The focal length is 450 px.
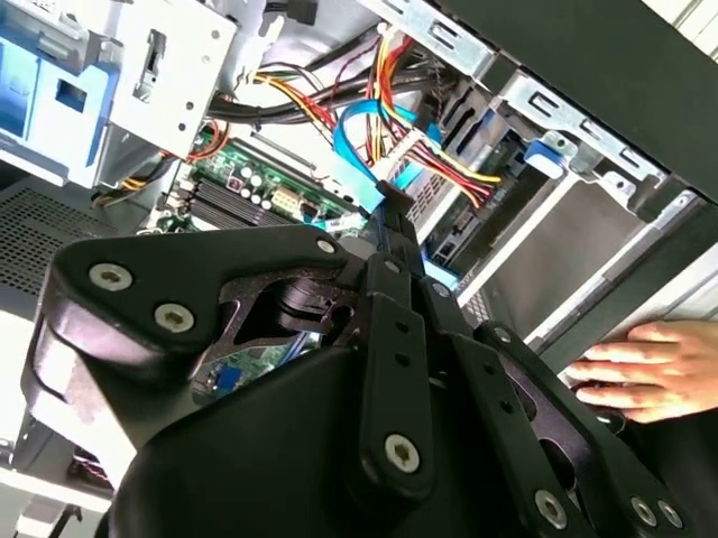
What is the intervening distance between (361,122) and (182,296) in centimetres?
27.6

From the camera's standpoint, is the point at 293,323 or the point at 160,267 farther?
the point at 293,323

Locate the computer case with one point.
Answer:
(583, 57)

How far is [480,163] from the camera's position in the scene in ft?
0.67

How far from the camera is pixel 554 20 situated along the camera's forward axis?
0.496ft

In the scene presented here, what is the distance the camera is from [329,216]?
364 mm

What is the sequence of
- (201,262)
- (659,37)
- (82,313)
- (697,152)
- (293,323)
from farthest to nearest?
1. (697,152)
2. (659,37)
3. (293,323)
4. (201,262)
5. (82,313)

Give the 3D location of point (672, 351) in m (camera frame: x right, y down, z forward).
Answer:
(0.293, 0.079, 0.408)

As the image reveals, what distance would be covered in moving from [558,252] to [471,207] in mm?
103

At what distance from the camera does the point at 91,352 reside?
6.8cm

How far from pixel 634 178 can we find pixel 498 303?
0.458 ft

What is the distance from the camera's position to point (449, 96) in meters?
0.30

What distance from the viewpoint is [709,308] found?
42.3cm

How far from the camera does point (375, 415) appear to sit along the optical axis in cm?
6.8

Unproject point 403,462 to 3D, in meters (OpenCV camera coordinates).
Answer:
(0.007, 0.028, 0.064)

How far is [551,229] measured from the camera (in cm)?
30.0

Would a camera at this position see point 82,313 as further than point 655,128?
No

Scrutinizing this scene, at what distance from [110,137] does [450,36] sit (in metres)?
0.15
